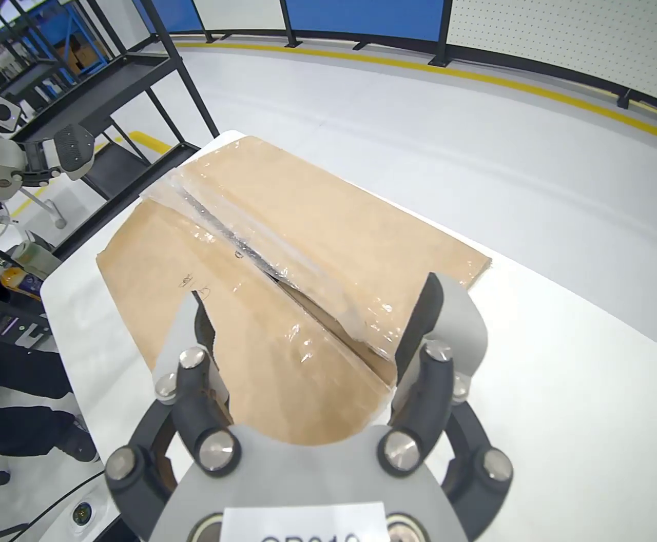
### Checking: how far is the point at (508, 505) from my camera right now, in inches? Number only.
9.0

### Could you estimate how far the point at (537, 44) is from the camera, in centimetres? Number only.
134.0

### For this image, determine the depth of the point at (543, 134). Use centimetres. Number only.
126.3

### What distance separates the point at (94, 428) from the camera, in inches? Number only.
13.2

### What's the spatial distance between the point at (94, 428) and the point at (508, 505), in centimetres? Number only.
52.0

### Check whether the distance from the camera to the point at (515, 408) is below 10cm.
No

